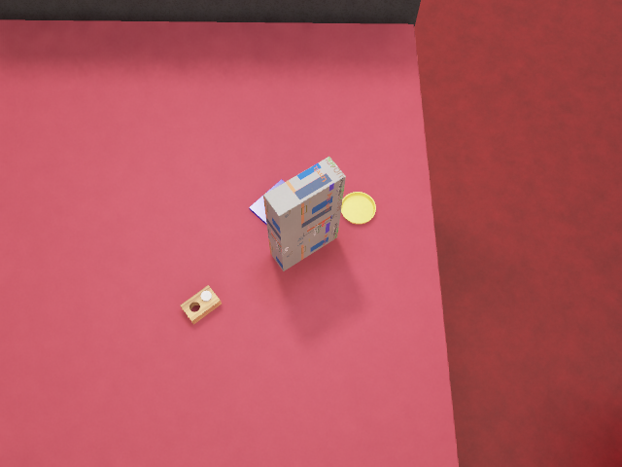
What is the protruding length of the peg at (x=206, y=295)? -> ~6 mm.
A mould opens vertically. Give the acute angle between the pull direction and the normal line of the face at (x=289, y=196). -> ~0 deg.
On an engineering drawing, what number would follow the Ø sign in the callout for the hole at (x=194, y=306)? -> ~19 mm.
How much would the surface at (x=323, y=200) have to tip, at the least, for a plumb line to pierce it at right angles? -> ~90 deg.
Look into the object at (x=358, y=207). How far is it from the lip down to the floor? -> ~8 mm.
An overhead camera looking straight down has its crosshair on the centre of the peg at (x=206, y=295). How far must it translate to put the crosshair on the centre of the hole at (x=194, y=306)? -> ~27 mm.
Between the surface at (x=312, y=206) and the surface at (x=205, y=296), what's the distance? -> ~266 mm.
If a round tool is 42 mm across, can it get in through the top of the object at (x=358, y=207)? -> Yes.
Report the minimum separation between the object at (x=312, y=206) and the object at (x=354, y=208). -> ~33 mm.
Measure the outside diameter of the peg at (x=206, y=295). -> ~19 mm.
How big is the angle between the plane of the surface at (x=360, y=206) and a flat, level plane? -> ~0 deg.
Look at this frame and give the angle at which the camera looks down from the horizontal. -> ~65 deg.
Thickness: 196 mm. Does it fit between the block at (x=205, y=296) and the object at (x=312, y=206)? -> No.
